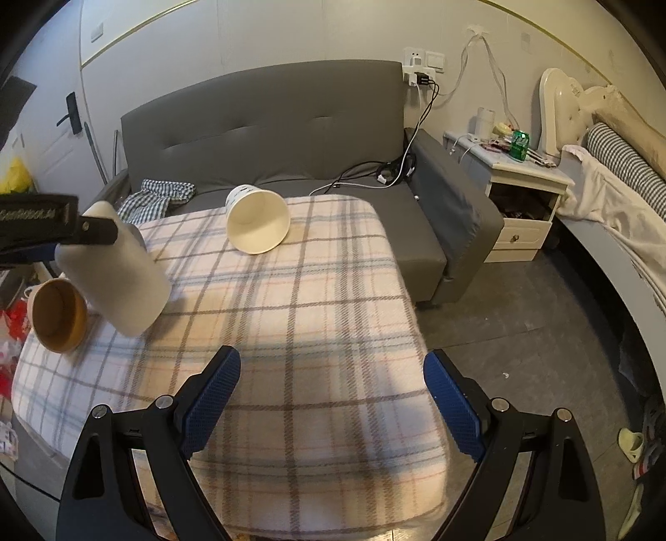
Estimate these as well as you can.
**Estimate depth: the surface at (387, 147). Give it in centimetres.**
approx. 80.9 centimetres

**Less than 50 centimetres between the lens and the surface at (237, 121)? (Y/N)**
N

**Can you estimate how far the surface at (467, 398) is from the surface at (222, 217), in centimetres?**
approx. 36.6 centimetres

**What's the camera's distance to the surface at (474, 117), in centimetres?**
approx. 82.9 centimetres

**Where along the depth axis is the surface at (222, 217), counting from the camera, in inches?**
approx. 13.5 inches

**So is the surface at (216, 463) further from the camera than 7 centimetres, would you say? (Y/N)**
Y

